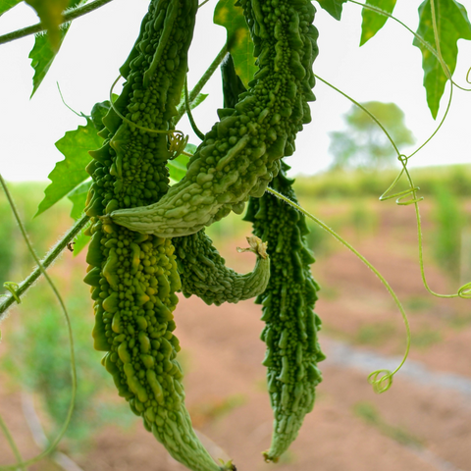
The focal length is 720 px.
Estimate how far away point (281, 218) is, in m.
0.444
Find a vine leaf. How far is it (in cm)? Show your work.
Position in the image: (71, 164)
Edges: (37, 215), (92, 123)
Size in the image = sqrt((92 - 37)^2 + (215 - 123)^2) = 107 px
True size ≈ 7.1 cm
Depth = focal length * true size / size in the image = 720 * 7.1 / 107 = 47.8 cm
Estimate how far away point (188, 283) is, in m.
0.405
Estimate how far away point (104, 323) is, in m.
0.362
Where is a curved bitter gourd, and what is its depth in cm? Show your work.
Position in the image: (287, 313)
Edges: (284, 163), (287, 448)
Size in the image = sqrt((287 - 284)^2 + (448 - 163)^2) = 285 px
True size ≈ 17.6 cm
Depth = focal length * true size / size in the image = 720 * 17.6 / 285 = 44.5 cm
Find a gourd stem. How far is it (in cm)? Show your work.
Position in the image: (201, 83)
Edges: (174, 126), (227, 43)
Size in the image = sqrt((227 - 174)^2 + (126 - 43)^2) = 98 px
True size ≈ 6.0 cm
Depth = focal length * true size / size in the image = 720 * 6.0 / 98 = 44.1 cm
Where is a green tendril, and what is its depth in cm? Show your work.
Position in the image: (375, 375)
Edges: (269, 186), (398, 369)
Size in the image = sqrt((398 - 269)^2 + (369 - 186)^2) = 224 px
True size ≈ 14.7 cm
Depth = focal length * true size / size in the image = 720 * 14.7 / 224 = 47.2 cm
